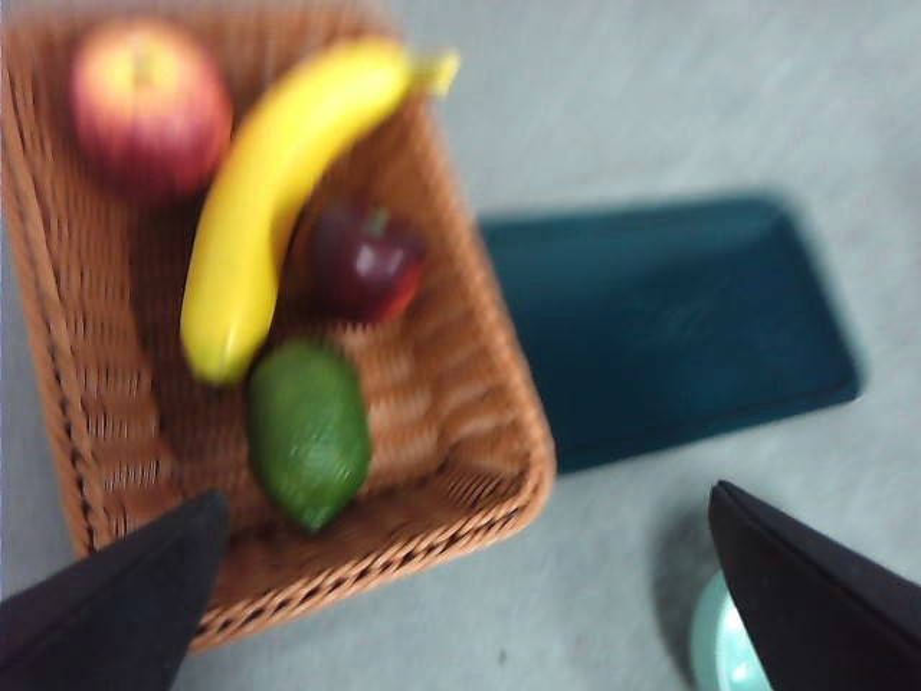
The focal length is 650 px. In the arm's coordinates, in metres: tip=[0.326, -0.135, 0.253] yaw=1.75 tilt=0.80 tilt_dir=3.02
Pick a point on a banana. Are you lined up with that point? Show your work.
Banana: at (275, 173)
Going straight down, the gripper lands at: (361, 566)
Error right in the picture ≈ -0.053 m
Error up in the picture ≈ 0.181 m
Picture right, in the arm's axes = (cos(yaw), sin(yaw)) = (cos(1.75), sin(1.75)) = (-0.178, 0.984)
Picture up, in the arm's axes = (-sin(yaw), cos(yaw)) = (-0.984, -0.178)
Move = error right × picture right + error up × picture up = -0.053 × (-0.178, 0.984) + 0.181 × (-0.984, -0.178) = (-0.169, -0.084) m
New position = tip + move = (0.326, -0.135) + (-0.169, -0.084) = (0.157, -0.219) m
Length of the move = √((-0.169)² + (-0.084)²) = 0.189 m
Lined up (within 0.02 m)? 0.189 ≥ 0.02, so no
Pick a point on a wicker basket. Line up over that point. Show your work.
Wicker basket: at (475, 432)
Going straight down, the gripper lands at: (361, 566)
Error right in the picture ≈ 0.057 m
Error up in the picture ≈ 0.066 m
Picture right, in the arm's axes = (cos(yaw), sin(yaw)) = (cos(1.75), sin(1.75)) = (-0.178, 0.984)
Picture up, in the arm's axes = (-sin(yaw), cos(yaw)) = (-0.984, -0.178)
Move = error right × picture right + error up × picture up = 0.057 × (-0.178, 0.984) + 0.066 × (-0.984, -0.178) = (-0.075, 0.044) m
New position = tip + move = (0.326, -0.135) + (-0.075, 0.044) = (0.251, -0.091) m
Length of the move = √((-0.075)² + 0.044²) = 0.087 m
Lined up already (within 0.02 m)? 0.087 ≥ 0.02, so no
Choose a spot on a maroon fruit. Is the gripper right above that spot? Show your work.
Maroon fruit: at (361, 259)
Going straight down, the gripper lands at: (361, 566)
Error right in the picture ≈ -0.010 m
Error up in the picture ≈ 0.133 m
Picture right, in the arm's axes = (cos(yaw), sin(yaw)) = (cos(1.75), sin(1.75)) = (-0.178, 0.984)
Picture up, in the arm's axes = (-sin(yaw), cos(yaw)) = (-0.984, -0.178)
Move = error right × picture right + error up × picture up = -0.010 × (-0.178, 0.984) + 0.133 × (-0.984, -0.178) = (-0.129, -0.034) m
New position = tip + move = (0.326, -0.135) + (-0.129, -0.034) = (0.197, -0.169) m
Length of the move = √((-0.129)² + (-0.034)²) = 0.133 m
Lined up (within 0.02 m)? 0.133 ≥ 0.02, so no
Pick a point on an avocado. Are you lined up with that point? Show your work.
Avocado: at (307, 429)
Going straight down, the gripper lands at: (361, 566)
Error right in the picture ≈ -0.027 m
Error up in the picture ≈ 0.055 m
Picture right, in the arm's axes = (cos(yaw), sin(yaw)) = (cos(1.75), sin(1.75)) = (-0.178, 0.984)
Picture up, in the arm's axes = (-sin(yaw), cos(yaw)) = (-0.984, -0.178)
Move = error right × picture right + error up × picture up = -0.027 × (-0.178, 0.984) + 0.055 × (-0.984, -0.178) = (-0.049, -0.036) m
New position = tip + move = (0.326, -0.135) + (-0.049, -0.036) = (0.277, -0.171) m
Length of the move = √((-0.049)² + (-0.036)²) = 0.061 m
Lined up (within 0.02 m)? 0.061 ≥ 0.02, so no
